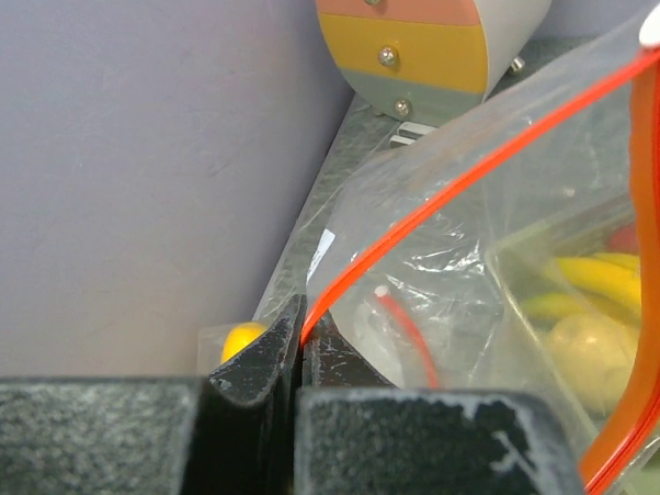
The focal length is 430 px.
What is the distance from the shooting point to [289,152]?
610 mm

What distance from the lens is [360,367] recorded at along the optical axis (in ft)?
0.300

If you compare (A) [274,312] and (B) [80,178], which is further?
(A) [274,312]

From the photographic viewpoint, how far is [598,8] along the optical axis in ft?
1.842

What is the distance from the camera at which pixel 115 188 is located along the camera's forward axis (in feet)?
1.271

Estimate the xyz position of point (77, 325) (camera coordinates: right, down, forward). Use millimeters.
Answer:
(-223, 68, 373)

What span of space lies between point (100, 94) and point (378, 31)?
303 millimetres

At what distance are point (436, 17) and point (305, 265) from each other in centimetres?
31.6

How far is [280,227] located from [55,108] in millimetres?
324

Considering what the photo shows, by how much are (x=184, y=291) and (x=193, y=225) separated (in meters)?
0.074

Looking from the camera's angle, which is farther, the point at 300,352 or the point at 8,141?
the point at 8,141

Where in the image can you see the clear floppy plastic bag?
(493, 120)

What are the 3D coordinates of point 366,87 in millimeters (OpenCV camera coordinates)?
(50, -218, 588)

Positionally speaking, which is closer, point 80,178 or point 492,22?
point 80,178

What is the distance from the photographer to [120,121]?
0.382m

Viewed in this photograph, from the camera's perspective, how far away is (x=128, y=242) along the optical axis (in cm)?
40.6

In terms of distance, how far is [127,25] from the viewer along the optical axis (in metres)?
0.377

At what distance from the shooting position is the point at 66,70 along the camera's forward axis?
1.108ft
